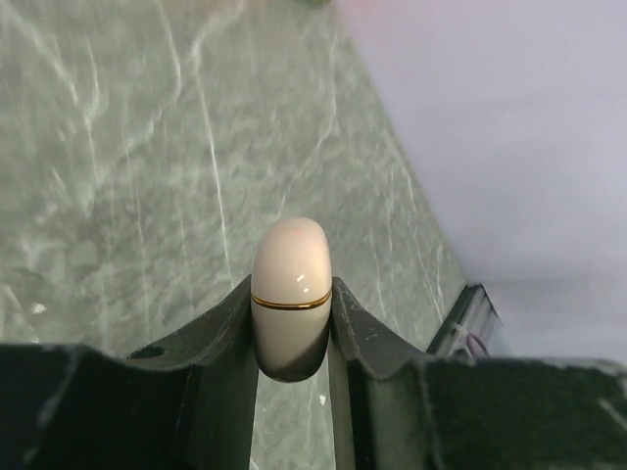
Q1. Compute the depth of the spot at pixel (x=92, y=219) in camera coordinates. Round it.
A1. about 26 cm

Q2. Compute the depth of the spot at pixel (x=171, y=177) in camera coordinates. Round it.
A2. about 32 cm

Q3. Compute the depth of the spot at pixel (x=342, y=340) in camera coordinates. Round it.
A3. about 9 cm

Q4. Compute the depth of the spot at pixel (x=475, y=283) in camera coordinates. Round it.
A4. about 73 cm

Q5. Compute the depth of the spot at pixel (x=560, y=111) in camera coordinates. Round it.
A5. about 57 cm

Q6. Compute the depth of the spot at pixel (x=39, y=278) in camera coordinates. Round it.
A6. about 23 cm

